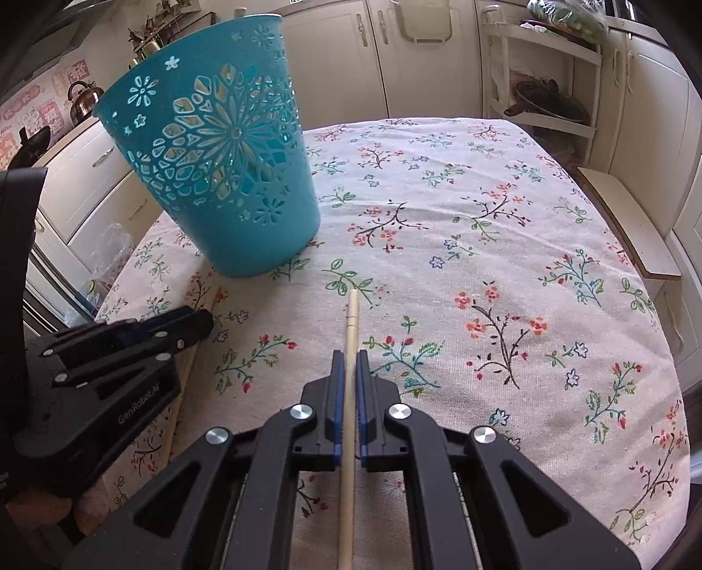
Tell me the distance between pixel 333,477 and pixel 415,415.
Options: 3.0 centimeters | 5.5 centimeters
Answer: 5.5 centimeters
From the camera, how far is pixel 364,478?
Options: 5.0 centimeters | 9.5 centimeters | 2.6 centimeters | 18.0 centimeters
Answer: 9.5 centimeters
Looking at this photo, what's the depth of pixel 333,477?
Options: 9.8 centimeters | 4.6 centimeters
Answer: 9.8 centimeters
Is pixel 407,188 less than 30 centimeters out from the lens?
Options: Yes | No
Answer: Yes
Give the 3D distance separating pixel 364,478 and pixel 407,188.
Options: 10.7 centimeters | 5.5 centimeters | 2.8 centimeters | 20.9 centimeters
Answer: 20.9 centimeters
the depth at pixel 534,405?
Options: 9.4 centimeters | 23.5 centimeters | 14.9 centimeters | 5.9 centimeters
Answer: 9.4 centimeters
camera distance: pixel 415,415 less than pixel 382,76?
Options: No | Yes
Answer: Yes
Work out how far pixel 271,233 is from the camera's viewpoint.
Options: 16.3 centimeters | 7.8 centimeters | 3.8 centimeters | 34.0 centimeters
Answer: 16.3 centimeters
